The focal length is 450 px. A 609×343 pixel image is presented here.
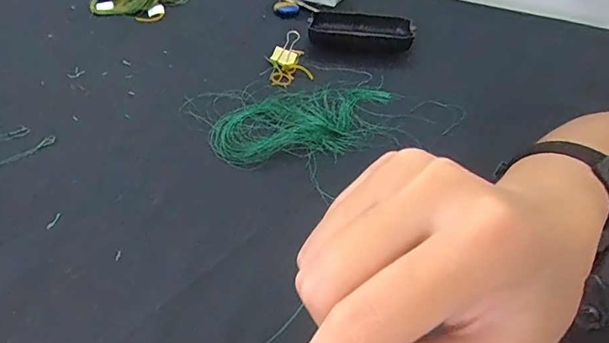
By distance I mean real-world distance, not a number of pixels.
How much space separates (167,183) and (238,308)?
119 mm

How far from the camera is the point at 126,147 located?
36.3 cm

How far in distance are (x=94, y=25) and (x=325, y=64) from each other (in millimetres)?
268

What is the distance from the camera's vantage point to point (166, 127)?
38.5 centimetres

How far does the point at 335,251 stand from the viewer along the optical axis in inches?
5.06

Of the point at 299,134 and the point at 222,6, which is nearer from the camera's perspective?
the point at 299,134

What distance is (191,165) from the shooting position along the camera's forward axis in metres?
0.352

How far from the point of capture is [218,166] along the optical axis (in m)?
0.355

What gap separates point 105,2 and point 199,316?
437mm

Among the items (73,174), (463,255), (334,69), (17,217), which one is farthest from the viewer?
(334,69)

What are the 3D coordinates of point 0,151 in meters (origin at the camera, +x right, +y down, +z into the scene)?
(-0.241, -0.016, 0.348)

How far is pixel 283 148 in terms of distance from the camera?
1.197ft

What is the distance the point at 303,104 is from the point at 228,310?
0.199 metres

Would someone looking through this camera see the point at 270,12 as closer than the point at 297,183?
No

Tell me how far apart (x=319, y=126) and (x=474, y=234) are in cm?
27.2

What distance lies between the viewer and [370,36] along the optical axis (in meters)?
0.489

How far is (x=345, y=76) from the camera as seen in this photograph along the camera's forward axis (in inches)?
17.86

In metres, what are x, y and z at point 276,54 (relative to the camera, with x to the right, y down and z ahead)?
(-0.030, -0.120, 0.463)

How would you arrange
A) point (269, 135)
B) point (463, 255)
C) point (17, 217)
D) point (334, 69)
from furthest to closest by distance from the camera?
point (334, 69)
point (269, 135)
point (17, 217)
point (463, 255)

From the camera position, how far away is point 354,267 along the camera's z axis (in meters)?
0.123

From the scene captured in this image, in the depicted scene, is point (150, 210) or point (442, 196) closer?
point (442, 196)

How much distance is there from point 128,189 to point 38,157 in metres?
0.086

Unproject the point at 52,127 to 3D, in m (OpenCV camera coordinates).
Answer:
(-0.212, -0.037, 0.372)
